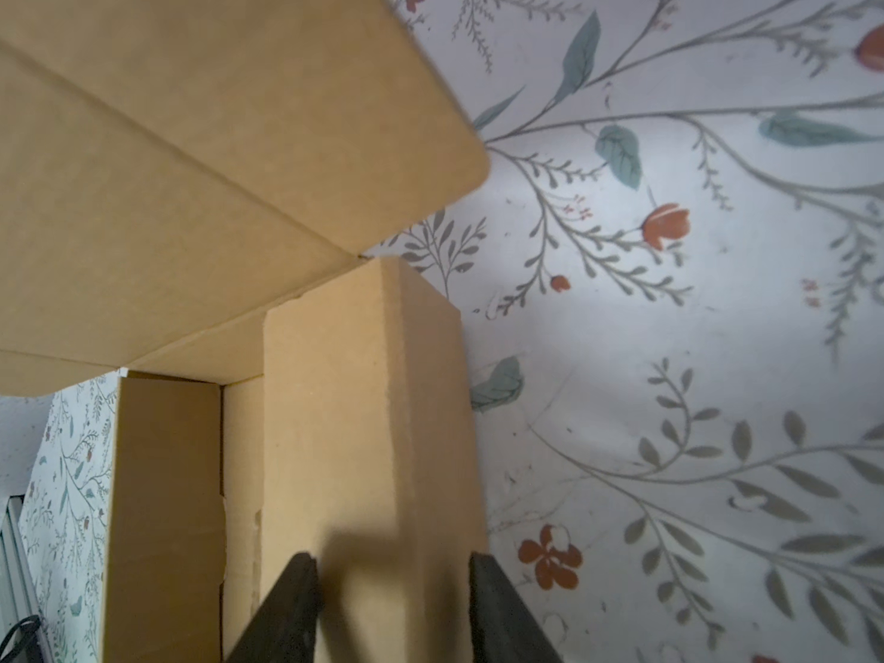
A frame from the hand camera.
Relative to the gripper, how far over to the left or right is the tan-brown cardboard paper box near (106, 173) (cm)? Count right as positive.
-4.6
